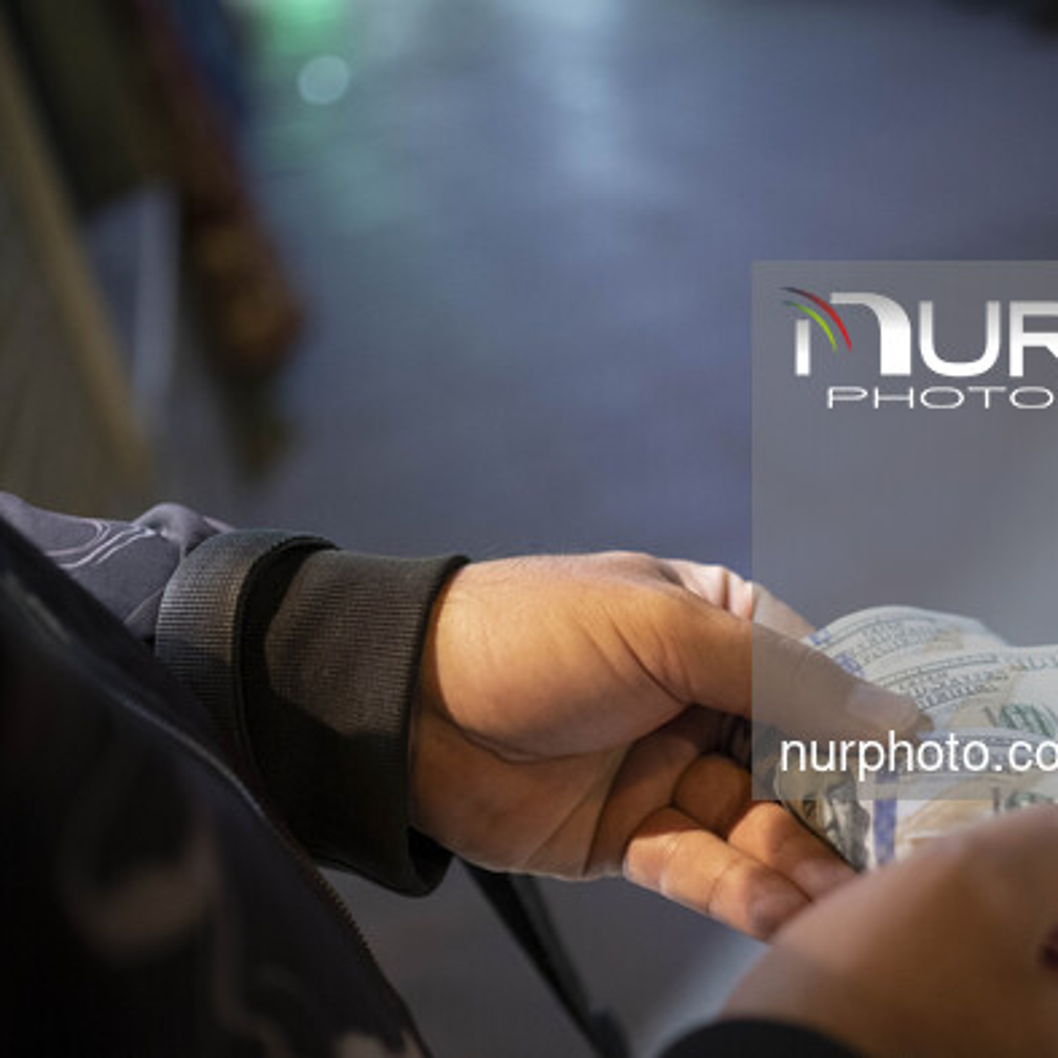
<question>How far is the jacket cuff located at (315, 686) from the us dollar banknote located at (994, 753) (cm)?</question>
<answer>17.7 cm</answer>
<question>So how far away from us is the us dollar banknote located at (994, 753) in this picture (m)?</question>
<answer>0.449 m</answer>
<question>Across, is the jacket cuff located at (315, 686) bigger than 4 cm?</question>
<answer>Yes</answer>
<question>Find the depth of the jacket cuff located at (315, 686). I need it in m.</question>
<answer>0.434 m</answer>
